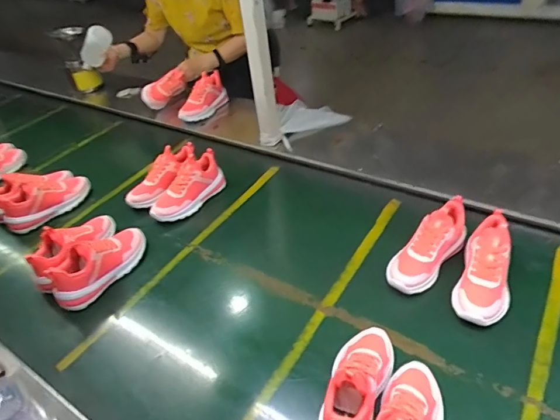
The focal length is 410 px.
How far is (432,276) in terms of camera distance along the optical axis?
0.767m

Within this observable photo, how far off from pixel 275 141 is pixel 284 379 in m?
0.691

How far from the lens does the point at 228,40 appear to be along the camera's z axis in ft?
4.724

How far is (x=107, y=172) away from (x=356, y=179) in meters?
0.885

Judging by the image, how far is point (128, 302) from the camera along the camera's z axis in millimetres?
824

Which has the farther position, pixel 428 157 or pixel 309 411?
pixel 428 157

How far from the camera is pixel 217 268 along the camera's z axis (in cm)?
89.5

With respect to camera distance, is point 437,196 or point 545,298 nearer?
point 545,298

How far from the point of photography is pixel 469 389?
63.6 centimetres

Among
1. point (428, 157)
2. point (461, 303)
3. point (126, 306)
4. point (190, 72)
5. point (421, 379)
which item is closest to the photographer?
point (421, 379)

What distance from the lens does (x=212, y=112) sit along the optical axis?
132.8 cm

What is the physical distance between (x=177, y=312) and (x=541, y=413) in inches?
25.71

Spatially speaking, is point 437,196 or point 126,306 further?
point 437,196

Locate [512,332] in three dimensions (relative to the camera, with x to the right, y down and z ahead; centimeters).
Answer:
(38.8, 20.4, 69.2)

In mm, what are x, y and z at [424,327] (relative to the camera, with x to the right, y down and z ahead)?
(258, 209, 740)

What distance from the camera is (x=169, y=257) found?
0.930m

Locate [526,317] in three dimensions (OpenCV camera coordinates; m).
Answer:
(0.421, 0.184, 0.708)

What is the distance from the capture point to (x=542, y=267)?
778 millimetres

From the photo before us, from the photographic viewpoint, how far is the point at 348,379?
21.99 inches

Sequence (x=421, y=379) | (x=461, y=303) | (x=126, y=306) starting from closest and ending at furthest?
(x=421, y=379) → (x=461, y=303) → (x=126, y=306)

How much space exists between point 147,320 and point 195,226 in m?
0.254

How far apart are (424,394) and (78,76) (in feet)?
5.047

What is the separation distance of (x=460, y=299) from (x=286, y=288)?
1.038 ft
